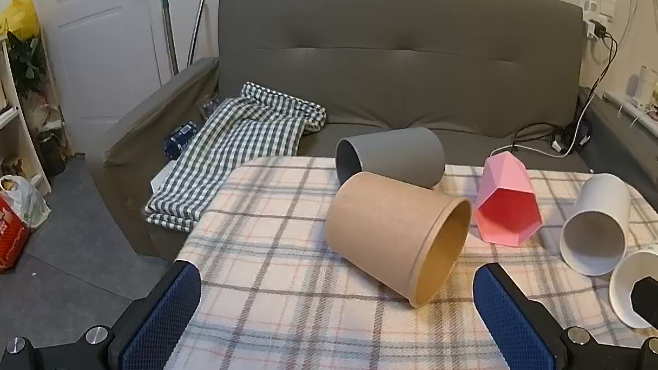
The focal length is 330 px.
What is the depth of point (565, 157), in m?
0.815
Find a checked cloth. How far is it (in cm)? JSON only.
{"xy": [259, 123], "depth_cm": 83.5}
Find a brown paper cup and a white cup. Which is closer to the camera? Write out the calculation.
Brown paper cup: at (403, 233), depth ≈ 20.8 cm
White cup: at (592, 243), depth ≈ 25.7 cm
Compare the depths: 20.8 < 25.7
Closer: brown paper cup
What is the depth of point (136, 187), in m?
0.688
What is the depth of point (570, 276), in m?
0.244
